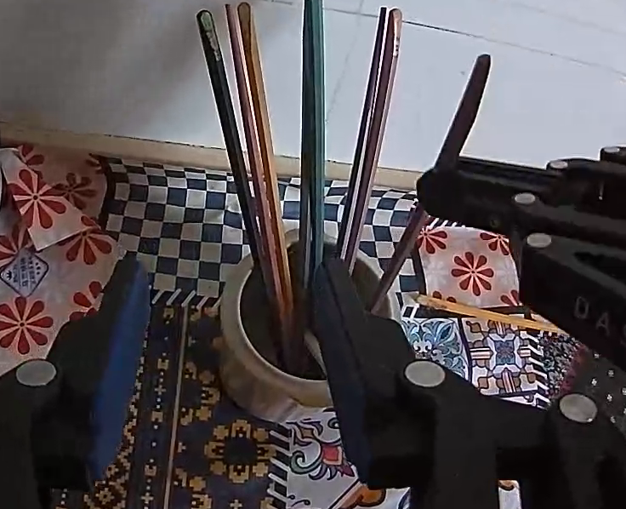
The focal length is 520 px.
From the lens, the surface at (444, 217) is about 18.8 cm away.
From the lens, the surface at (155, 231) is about 37.3 cm away.
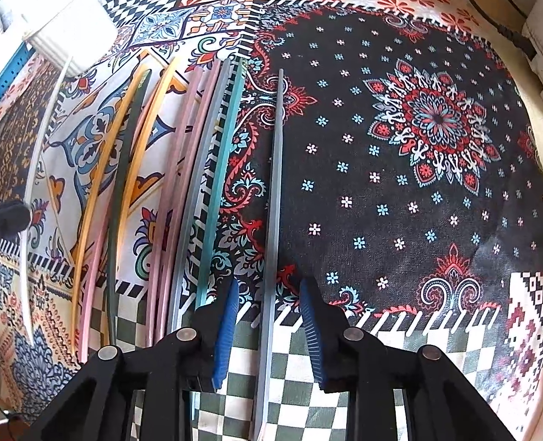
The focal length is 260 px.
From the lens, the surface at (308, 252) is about 13.2 cm away.
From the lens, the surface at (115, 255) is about 14.2 cm away.
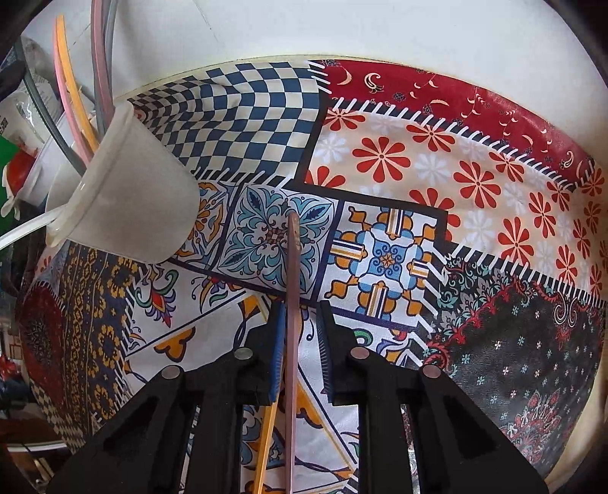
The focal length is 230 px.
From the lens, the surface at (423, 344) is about 11.1 cm away.
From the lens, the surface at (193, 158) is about 17.9 cm away.
